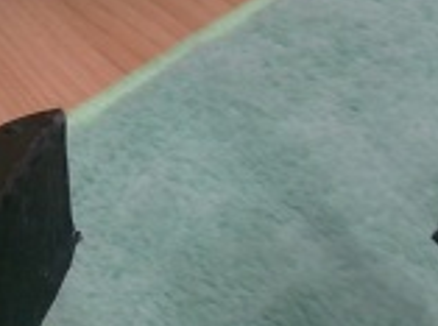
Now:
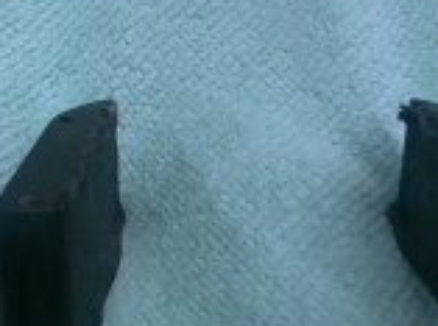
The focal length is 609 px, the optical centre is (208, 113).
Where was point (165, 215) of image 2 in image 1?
[288, 313]
